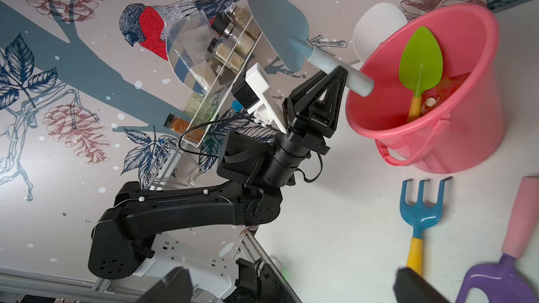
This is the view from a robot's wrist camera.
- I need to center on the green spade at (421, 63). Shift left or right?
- Right
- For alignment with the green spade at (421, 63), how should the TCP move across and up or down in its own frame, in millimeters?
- Right 228 mm, up 61 mm
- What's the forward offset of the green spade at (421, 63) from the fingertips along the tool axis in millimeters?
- 349 mm
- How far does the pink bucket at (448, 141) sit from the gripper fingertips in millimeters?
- 300 mm
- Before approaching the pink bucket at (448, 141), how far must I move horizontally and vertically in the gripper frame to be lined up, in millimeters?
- Right 214 mm, down 23 mm
